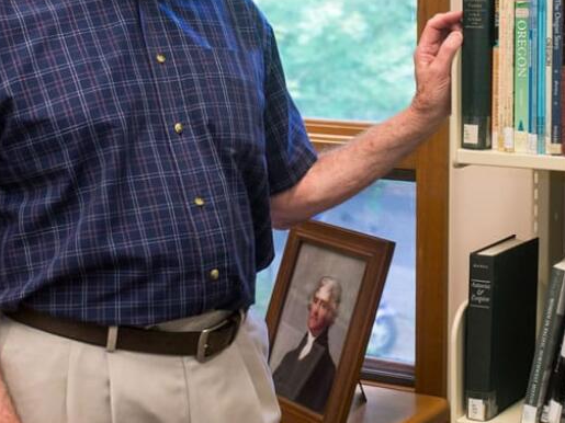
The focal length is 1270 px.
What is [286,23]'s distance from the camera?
2484 mm

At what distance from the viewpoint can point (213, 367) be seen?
1.75 metres

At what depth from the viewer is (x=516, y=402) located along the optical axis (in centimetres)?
185

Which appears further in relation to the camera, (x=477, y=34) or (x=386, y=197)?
(x=386, y=197)

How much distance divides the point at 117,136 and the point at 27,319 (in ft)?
0.88

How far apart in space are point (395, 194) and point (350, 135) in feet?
0.46

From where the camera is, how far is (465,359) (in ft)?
5.94

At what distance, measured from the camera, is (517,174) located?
2.12 meters

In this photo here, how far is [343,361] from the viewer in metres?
2.06

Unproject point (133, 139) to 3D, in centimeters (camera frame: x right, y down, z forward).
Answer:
(-20, -10, 169)

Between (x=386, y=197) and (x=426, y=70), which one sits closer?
(x=426, y=70)

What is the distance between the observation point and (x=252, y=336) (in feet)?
6.14

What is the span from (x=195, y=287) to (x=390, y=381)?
0.84 m

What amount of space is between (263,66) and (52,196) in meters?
0.45

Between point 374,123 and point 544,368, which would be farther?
point 374,123

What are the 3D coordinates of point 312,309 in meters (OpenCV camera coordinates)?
(0.05, 0.16, 2.15)

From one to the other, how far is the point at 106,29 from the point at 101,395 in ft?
1.59

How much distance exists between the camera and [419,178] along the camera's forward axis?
2238 mm

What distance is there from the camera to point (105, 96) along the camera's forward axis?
5.49 ft

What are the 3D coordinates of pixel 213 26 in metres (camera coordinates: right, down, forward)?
(-0.10, -0.27, 1.84)

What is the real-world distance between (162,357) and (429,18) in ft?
2.72
